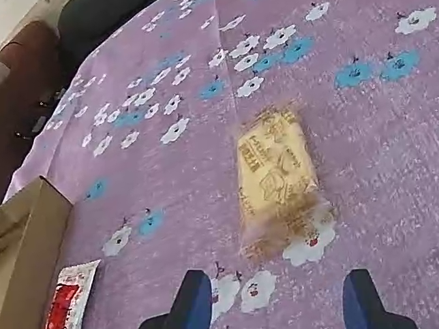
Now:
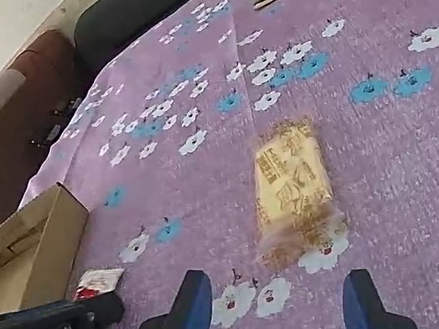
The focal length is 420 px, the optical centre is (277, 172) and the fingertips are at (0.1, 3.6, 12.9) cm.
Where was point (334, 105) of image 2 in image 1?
[319, 91]
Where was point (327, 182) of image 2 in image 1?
[312, 170]
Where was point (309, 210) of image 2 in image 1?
[293, 200]
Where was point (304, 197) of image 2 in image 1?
[289, 186]
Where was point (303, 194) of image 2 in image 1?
[287, 183]
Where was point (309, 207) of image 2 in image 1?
[294, 196]
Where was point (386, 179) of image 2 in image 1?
[374, 166]
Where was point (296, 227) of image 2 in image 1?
[281, 218]
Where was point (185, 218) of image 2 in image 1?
[168, 209]
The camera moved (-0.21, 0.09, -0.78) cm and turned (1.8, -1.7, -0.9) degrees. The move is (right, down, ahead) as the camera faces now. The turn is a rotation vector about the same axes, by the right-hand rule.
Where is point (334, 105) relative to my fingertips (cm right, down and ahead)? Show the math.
Match in image 1: (319, 91)
Lens distortion: small
Without the rotation = (319, 91) rotated by (-1.8, 1.7, 0.9) degrees = (333, 105)
Parallax in x = 333 − 334 = -1 px, too small to triangulate
Depth ≈ 24.8 cm
Right of the camera = (x − centre x) × depth ÷ focal length = (334 − 277) × 24.8 ÷ 420 = 3.4 cm
Down from the camera = (y − centre y) × depth ÷ focal length = (105 − 172) × 24.8 ÷ 420 = -4.0 cm
Offset = (right, down, depth) − fingertips = (3.4, -4.0, 24.8) − (0.1, 3.6, 12.9) = (3.3, -7.6, 11.9) cm
Between the fingers? no
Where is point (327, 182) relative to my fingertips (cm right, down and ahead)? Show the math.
Match in image 1: (312, 170)
Lens distortion: small
Without the rotation = (312, 170) rotated by (-1.8, 1.7, 0.9) degrees = (325, 184)
Parallax in x = 325 − 327 = -2 px, too small to triangulate
Depth ≈ 19.6 cm
Right of the camera = (x − centre x) × depth ÷ focal length = (327 − 277) × 19.6 ÷ 420 = 2.3 cm
Down from the camera = (y − centre y) × depth ÷ focal length = (182 − 172) × 19.6 ÷ 420 = 0.5 cm
Offset = (right, down, depth) − fingertips = (2.3, 0.5, 19.6) − (0.1, 3.6, 12.9) = (2.2, -3.1, 6.7) cm
Between the fingers? no
